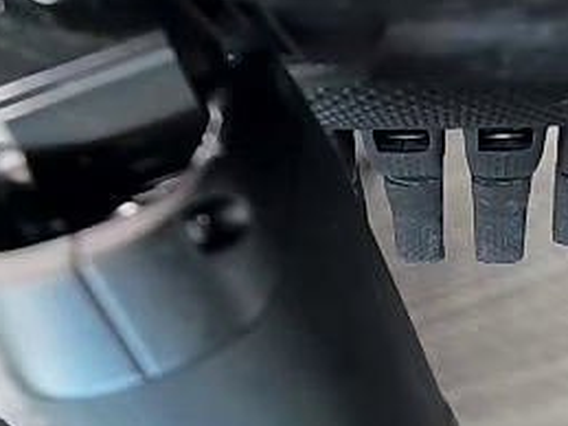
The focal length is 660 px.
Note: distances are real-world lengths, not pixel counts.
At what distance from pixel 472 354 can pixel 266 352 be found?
723 millimetres

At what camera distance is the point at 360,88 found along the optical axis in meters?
0.08

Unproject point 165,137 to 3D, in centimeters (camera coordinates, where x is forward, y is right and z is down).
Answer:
(5.9, -0.9, -0.6)

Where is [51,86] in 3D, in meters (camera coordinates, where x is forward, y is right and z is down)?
(0.060, -0.017, -0.009)

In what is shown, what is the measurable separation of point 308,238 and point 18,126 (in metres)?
0.02

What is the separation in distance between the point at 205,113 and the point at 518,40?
0.086ft

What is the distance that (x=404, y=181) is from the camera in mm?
144

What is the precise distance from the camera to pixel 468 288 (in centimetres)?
75.4

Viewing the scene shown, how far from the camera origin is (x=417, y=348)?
0.06 meters

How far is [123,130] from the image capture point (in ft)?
0.20

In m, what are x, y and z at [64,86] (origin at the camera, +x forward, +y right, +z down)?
(0.059, -0.016, -0.009)

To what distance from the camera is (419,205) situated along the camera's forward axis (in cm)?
15.1

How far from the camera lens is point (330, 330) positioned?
54mm

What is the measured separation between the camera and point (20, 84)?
61mm

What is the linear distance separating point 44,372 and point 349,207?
0.088ft

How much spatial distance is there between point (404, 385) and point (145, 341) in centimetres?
2.3

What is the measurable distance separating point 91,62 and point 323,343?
2.8cm

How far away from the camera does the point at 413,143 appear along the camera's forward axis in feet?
0.41
